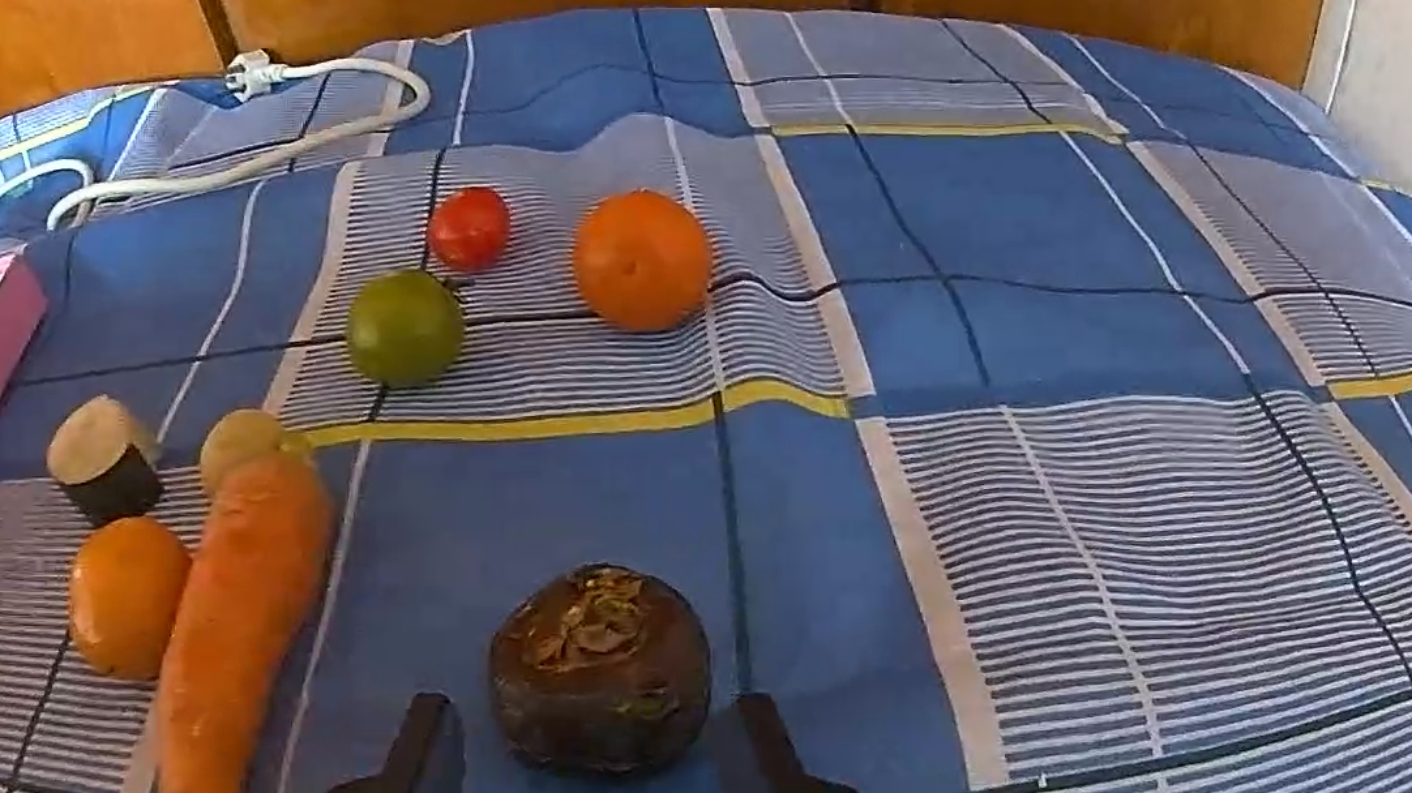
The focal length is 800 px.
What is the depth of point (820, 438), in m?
0.191
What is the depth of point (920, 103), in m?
0.298
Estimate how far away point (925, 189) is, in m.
0.256
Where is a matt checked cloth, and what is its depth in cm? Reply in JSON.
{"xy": [1066, 399], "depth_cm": 18.8}
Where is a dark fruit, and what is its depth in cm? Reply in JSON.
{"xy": [603, 669], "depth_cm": 13.6}
